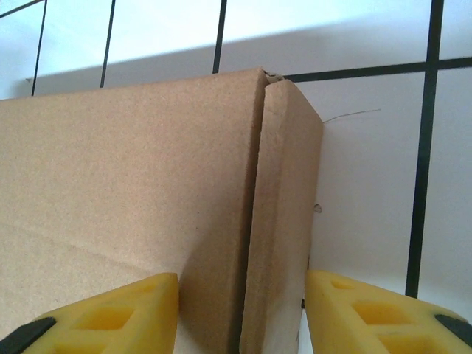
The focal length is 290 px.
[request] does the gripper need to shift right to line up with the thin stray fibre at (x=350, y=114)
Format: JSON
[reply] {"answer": true}
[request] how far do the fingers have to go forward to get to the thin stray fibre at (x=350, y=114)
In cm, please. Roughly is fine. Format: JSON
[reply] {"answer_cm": 5}
